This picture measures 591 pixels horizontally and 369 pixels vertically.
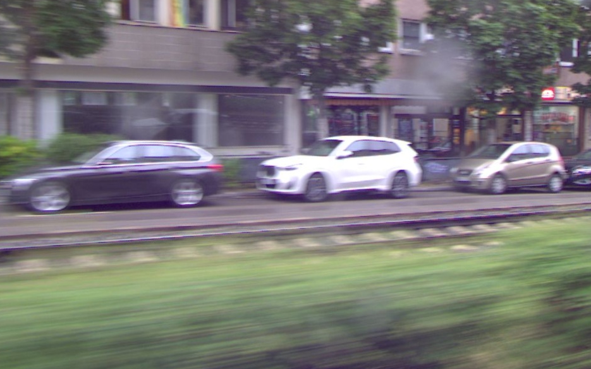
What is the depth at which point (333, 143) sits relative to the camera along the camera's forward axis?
51.9 feet

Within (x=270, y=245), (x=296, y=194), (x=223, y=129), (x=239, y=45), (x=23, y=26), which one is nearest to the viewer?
(x=270, y=245)

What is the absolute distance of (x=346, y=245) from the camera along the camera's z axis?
8.65 metres

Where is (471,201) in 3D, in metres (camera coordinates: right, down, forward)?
(4.23, 0.40, 14.87)

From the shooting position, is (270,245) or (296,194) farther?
(296,194)

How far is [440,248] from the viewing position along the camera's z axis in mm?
8707

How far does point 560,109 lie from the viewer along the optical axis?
3112cm

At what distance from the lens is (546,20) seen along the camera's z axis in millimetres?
21646

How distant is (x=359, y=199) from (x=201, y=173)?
13.8ft

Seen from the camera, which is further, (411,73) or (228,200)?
(411,73)

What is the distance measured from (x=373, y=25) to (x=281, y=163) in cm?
522

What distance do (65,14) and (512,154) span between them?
43.0 feet

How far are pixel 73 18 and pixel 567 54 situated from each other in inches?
890

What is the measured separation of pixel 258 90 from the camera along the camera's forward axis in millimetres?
22448

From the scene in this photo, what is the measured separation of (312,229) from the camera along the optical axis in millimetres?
10144

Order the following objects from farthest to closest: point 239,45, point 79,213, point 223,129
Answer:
point 223,129 > point 239,45 > point 79,213

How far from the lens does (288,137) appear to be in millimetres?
23379

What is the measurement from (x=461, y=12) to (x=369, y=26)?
5351mm

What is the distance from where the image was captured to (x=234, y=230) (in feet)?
31.0

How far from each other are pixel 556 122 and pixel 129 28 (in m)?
21.8

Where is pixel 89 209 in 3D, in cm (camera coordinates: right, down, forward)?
(-426, 48, 1311)

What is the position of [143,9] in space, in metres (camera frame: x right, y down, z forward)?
(-5.14, -5.70, 20.98)

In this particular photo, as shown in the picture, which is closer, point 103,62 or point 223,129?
point 103,62
